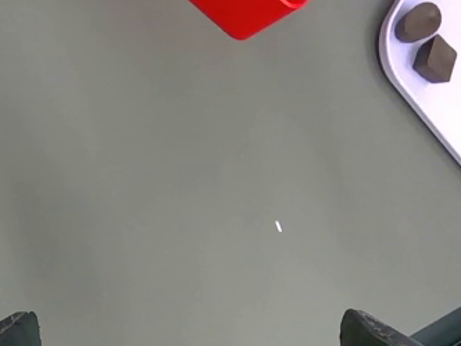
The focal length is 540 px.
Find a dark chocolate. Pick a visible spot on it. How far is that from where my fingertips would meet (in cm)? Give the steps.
Where the fingertips would meet: pixel (188, 325), depth ≈ 14.9 cm
Dark chocolate: pixel (422, 18), depth ≈ 39.0 cm
Ahead = object depth - fingertip depth = 39.0 - 14.9 = 24.1 cm
Right of the fingertips ≈ 17.2 cm
Down from the fingertips ≈ -19.1 cm
Total distance = sqrt(ahead^2 + right^2 + down^2) = sqrt(24.1^2 + 17.2^2 + (-19.1)^2) = 35.2 cm
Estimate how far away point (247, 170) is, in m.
0.349
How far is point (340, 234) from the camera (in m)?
0.386
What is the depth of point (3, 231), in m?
0.280
